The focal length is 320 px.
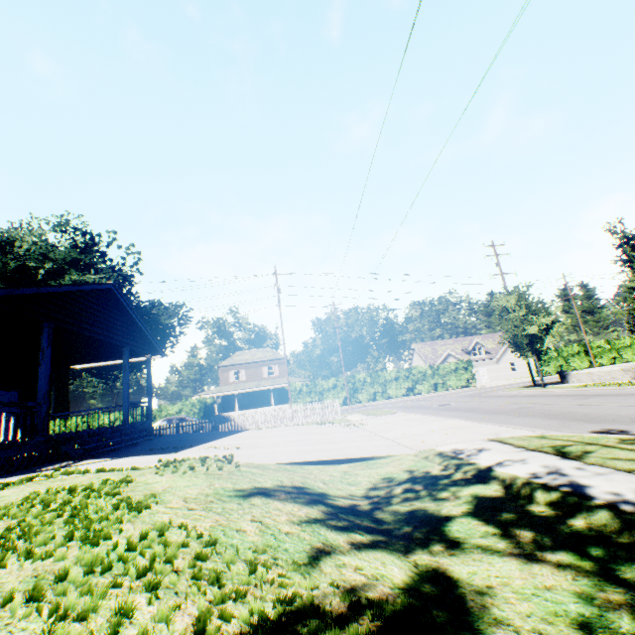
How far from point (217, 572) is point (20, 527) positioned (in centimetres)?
244

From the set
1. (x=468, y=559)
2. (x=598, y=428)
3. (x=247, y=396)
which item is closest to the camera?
(x=468, y=559)

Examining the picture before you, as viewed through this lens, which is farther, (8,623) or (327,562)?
(327,562)

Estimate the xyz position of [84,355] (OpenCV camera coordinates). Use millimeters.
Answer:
(-11135, 1828, 15195)

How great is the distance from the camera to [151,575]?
88.5 inches

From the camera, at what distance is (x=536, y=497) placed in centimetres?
412

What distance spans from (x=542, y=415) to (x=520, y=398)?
302 inches

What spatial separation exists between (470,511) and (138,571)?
3.77 meters

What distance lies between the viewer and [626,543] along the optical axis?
292 cm

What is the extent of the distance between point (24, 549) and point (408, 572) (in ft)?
10.5

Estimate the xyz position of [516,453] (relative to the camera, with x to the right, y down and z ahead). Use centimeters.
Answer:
(378, 259, 604)

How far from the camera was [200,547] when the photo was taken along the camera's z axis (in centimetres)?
271

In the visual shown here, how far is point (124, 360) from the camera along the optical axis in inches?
576

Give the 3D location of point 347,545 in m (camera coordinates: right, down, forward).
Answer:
(0.29, 2.21, 3.08)

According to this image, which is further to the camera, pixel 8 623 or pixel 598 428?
pixel 598 428

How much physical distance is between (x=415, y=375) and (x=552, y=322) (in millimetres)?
18689

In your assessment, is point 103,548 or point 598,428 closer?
point 103,548

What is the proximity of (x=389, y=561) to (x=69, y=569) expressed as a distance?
8.24ft

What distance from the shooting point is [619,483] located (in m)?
4.01

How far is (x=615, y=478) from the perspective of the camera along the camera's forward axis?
4.18 m

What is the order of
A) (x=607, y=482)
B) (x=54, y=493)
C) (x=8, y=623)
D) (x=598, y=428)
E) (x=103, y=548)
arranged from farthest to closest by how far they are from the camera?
(x=598, y=428) > (x=54, y=493) > (x=607, y=482) > (x=103, y=548) > (x=8, y=623)

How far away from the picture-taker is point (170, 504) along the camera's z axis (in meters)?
3.65

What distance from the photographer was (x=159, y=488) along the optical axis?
430 centimetres
